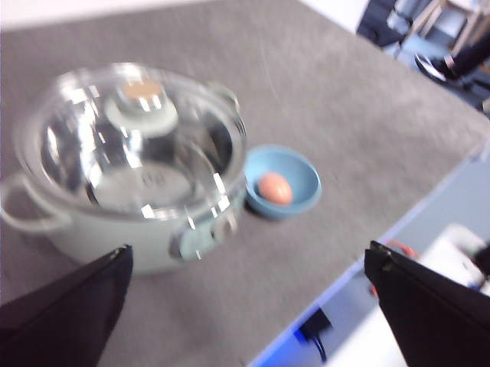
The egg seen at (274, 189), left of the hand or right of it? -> Right.
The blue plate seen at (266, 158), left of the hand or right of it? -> Right.
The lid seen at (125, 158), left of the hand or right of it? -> Left.
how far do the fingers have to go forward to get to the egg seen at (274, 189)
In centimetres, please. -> Roughly 35.4 centimetres.
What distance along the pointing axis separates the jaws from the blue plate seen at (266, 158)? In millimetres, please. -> Roughly 409 millimetres.
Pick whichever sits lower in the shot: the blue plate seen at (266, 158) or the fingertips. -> The fingertips.
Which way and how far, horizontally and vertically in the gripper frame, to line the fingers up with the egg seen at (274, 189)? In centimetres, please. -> Right: 3.4 centimetres / down: 11.2 centimetres.
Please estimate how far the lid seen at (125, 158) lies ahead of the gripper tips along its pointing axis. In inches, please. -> Roughly 12.2 inches.
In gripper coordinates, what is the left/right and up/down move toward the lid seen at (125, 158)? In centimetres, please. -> Left: 15.9 centimetres / down: 5.3 centimetres.
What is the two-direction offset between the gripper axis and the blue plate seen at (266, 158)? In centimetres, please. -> Right: 2.4 centimetres / down: 8.2 centimetres.
